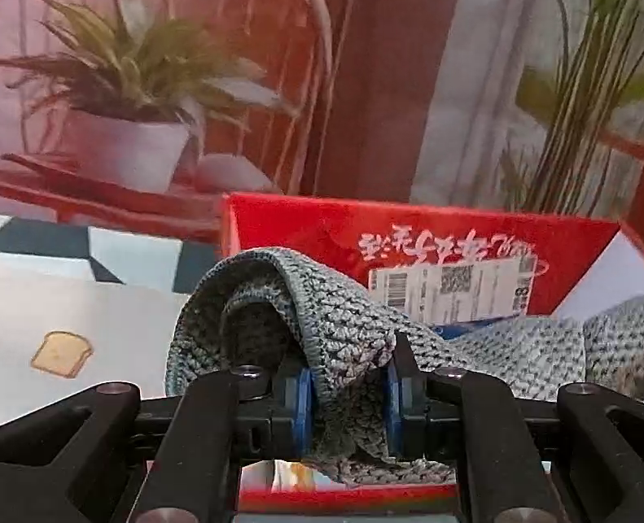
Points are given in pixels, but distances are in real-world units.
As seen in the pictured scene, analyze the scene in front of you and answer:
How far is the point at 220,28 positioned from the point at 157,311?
0.946ft

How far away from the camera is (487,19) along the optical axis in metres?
0.564

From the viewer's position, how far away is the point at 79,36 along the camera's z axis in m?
0.567

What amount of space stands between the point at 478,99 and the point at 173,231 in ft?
1.231

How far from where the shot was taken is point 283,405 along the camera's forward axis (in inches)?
3.92

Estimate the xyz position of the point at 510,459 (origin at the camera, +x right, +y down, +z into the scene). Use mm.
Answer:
(24, 26, 73)

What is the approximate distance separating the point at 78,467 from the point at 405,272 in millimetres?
362

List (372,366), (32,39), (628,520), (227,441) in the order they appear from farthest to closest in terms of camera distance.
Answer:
(32,39)
(372,366)
(227,441)
(628,520)

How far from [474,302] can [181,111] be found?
0.367 m

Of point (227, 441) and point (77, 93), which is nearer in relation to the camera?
point (227, 441)

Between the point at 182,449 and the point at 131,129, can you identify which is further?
the point at 131,129

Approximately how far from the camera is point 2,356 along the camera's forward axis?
1.292ft

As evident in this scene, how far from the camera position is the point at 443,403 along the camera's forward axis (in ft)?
0.328

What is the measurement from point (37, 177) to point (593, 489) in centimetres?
70.8

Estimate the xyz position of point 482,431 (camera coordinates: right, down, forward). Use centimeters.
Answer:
(2.2, 2.4, 8.2)

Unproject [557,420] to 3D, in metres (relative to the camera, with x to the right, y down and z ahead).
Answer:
(0.037, 0.026, 0.089)

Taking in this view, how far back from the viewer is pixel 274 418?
0.095 metres

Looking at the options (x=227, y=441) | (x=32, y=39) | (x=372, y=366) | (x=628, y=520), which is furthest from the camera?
(x=32, y=39)

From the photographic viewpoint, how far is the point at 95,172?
657 mm

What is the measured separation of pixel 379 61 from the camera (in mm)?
591

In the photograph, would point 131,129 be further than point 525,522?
Yes

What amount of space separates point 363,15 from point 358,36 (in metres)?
0.022

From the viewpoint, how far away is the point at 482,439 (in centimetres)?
7.9
